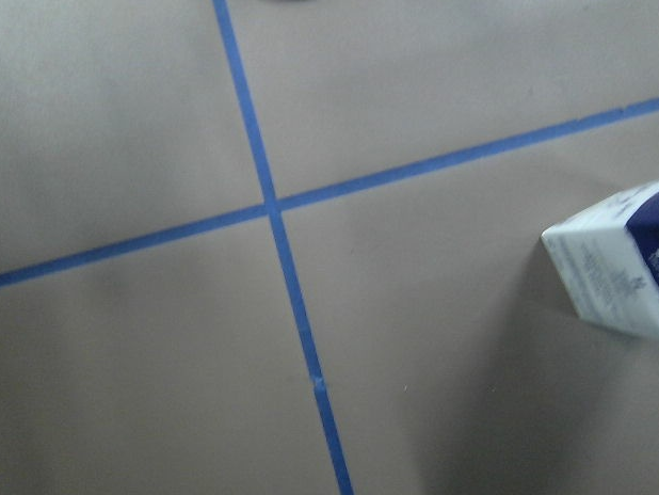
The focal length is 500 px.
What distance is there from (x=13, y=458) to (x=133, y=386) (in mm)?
109

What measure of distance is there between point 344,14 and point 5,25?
255mm

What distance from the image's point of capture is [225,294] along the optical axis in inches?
14.54

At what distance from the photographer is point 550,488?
361 mm

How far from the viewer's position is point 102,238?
0.373 m

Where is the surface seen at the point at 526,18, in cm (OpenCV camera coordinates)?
(14.3, -16.7, 36.1)

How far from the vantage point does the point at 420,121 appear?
0.364m

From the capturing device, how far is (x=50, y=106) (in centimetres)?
37.3

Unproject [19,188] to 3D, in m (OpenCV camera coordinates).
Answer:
(-0.233, -0.045, 0.375)

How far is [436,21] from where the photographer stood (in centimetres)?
36.3

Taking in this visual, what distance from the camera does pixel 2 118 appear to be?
375mm

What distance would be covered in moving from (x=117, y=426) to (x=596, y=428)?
35.5cm

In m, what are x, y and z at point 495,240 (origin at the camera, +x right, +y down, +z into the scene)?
(0.121, -0.005, 0.362)

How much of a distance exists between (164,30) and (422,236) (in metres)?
0.245

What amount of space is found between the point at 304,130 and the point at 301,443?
0.231 meters

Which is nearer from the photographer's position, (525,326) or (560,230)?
(560,230)

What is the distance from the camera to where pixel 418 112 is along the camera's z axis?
0.364 metres

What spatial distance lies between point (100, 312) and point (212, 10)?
0.786 feet

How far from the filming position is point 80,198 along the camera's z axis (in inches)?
14.69

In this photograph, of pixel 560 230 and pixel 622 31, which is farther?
pixel 622 31
